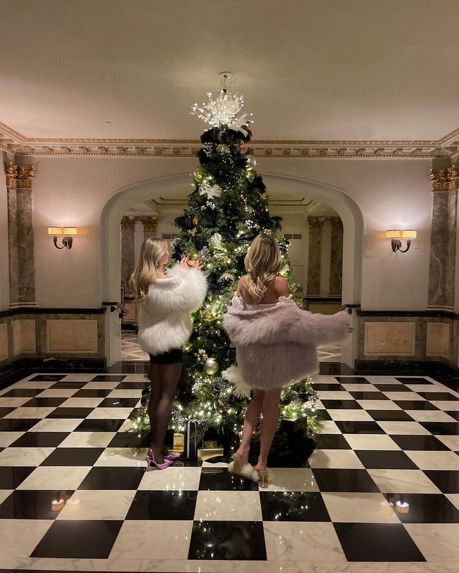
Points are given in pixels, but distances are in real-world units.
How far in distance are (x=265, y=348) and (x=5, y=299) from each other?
186 inches

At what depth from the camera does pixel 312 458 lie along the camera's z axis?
356 cm

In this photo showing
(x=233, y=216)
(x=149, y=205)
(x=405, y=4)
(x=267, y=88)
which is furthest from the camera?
(x=149, y=205)

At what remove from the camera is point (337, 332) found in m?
2.84

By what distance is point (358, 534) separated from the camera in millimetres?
2510

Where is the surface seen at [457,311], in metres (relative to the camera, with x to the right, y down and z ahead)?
(3.17, 0.34, 6.18)

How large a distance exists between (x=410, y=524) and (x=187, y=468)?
1.56 m

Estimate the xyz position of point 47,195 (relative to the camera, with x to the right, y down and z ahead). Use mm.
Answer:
(-2651, -1332, 6477)

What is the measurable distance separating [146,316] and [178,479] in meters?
1.18

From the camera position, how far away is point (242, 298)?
9.96 ft

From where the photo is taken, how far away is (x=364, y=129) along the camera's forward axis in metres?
5.46

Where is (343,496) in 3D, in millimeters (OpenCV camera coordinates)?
(756, 1394, 2951)

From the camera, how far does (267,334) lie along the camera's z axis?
2834 mm

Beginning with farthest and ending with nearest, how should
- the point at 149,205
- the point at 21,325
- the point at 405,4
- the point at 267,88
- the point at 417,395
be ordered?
the point at 149,205, the point at 21,325, the point at 417,395, the point at 267,88, the point at 405,4

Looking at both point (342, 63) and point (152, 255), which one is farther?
point (342, 63)

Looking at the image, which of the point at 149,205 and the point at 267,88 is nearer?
the point at 267,88

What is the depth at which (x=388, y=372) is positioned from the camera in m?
6.55

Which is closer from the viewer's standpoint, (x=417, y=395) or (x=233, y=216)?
(x=233, y=216)

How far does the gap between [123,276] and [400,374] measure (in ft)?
26.3

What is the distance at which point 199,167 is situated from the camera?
12.2ft

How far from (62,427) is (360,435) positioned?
2.78m

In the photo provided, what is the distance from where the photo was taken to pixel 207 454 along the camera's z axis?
138 inches

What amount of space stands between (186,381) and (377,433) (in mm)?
1876
